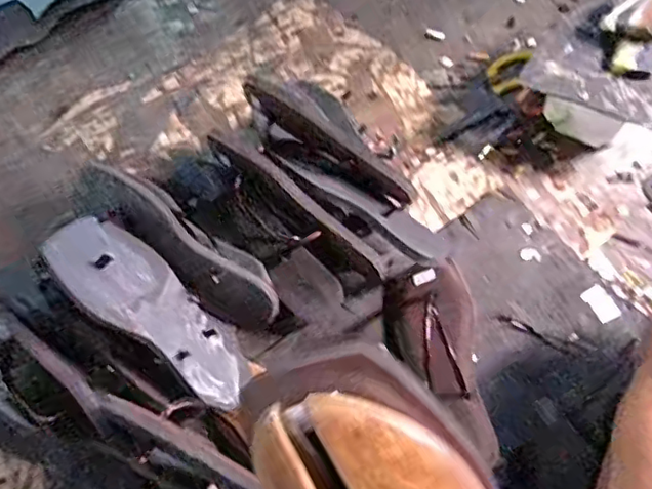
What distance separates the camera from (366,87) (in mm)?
889

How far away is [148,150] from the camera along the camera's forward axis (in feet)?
2.866

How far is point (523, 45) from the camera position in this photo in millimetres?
907

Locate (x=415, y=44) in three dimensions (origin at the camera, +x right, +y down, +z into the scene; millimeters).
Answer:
(137, -306, 936)

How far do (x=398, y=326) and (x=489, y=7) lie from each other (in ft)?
1.892

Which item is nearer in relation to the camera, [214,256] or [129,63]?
[214,256]

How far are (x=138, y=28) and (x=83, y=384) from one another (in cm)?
68.5

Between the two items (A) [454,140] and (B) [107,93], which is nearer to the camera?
(A) [454,140]

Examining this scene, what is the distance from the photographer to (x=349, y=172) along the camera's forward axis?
2.209 ft

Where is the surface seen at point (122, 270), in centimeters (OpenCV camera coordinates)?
(-19.3, 2.4, 57.2)

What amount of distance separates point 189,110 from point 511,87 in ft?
1.522

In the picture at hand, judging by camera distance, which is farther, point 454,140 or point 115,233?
point 454,140

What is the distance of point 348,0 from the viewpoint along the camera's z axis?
3.362ft

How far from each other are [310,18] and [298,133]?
15.85 inches

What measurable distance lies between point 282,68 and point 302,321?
0.443m

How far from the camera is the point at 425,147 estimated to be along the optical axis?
819mm

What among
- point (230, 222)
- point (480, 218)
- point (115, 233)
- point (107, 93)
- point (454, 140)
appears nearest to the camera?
point (115, 233)

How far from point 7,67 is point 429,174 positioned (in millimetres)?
757

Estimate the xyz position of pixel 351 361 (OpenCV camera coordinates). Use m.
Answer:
(0.010, 0.047, 0.243)

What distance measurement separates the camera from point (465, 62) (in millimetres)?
898

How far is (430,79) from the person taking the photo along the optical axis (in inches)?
35.08

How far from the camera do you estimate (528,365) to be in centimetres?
63.6

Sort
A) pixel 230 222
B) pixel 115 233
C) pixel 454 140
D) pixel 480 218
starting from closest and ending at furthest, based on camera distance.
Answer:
pixel 115 233, pixel 230 222, pixel 480 218, pixel 454 140
